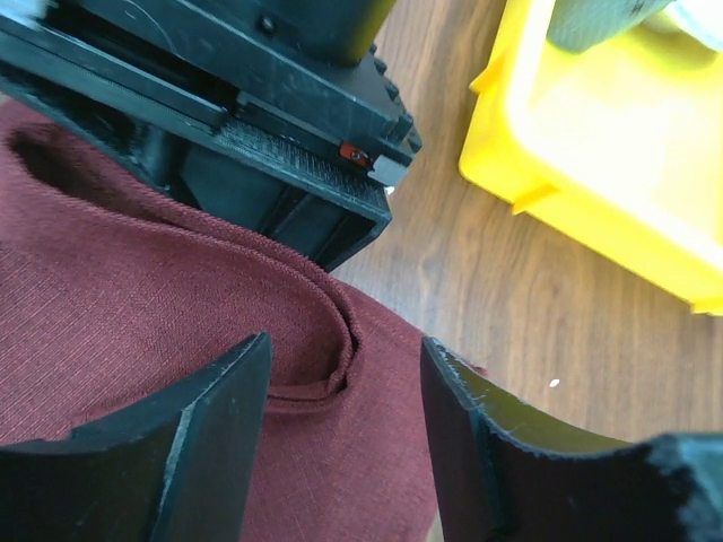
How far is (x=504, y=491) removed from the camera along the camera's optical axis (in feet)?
0.202

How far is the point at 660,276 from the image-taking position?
268mm

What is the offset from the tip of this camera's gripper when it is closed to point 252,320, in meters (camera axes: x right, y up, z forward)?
(-0.038, 0.006, 0.026)

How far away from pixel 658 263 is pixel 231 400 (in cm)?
25.1

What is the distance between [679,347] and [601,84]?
7.36 inches

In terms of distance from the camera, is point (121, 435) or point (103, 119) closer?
point (121, 435)

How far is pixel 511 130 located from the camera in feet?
0.609

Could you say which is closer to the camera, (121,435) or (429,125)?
(121,435)

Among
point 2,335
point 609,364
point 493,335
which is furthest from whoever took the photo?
point 609,364

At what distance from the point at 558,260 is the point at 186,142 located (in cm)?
22.0

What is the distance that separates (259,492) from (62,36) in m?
0.164

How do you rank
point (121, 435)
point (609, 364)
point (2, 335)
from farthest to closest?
point (609, 364), point (2, 335), point (121, 435)

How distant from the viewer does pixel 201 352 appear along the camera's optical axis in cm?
17.7

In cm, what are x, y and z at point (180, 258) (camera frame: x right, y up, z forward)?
(-6.5, 0.6, 15.0)

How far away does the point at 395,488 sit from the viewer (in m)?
0.200

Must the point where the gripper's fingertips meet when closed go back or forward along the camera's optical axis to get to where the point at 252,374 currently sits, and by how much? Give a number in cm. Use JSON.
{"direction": "back", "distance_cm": 2.5}

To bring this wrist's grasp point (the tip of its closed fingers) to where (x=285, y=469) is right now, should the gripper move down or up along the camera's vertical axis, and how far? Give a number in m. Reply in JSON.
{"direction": "down", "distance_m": 0.057}

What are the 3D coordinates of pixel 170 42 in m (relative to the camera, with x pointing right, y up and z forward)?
(-0.040, 0.046, 0.087)

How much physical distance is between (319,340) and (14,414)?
11.2 cm

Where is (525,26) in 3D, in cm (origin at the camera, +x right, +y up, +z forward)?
(7.2, 11.5, 20.1)

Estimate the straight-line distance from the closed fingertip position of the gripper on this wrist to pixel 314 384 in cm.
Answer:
4.8

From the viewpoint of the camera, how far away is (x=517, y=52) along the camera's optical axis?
0.197 metres

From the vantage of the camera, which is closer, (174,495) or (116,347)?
(174,495)

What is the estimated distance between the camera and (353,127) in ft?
0.347

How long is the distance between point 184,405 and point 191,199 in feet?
0.219

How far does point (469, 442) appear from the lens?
81 mm

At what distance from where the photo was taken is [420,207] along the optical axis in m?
0.233
